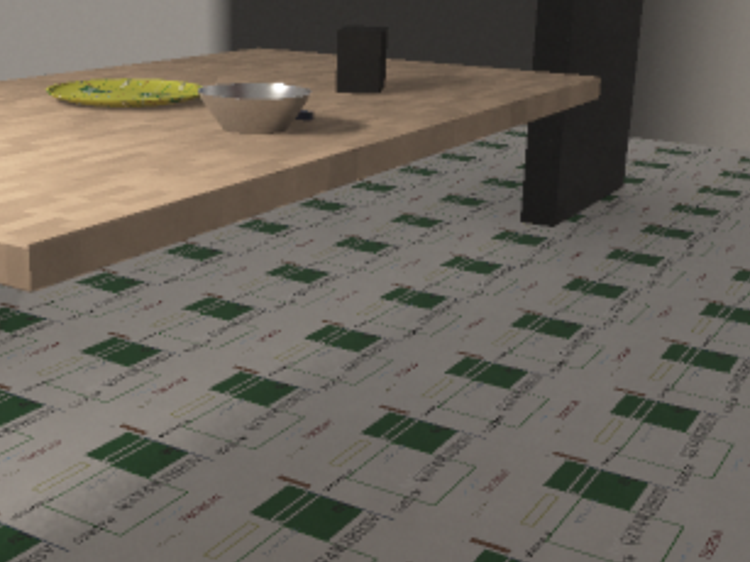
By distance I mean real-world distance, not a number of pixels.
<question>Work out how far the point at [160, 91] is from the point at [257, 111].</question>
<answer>about 29.6 centimetres</answer>
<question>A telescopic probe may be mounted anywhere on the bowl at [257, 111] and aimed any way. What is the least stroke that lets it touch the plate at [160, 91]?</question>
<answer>about 8.7 centimetres</answer>
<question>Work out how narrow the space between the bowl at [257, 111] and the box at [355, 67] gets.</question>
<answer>about 22.1 centimetres</answer>
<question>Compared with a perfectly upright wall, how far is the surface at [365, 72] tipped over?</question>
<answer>about 1 deg</answer>
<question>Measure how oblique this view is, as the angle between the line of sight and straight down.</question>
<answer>about 72 deg</answer>
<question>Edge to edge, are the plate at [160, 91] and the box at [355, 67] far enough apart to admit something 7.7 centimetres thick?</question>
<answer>yes</answer>
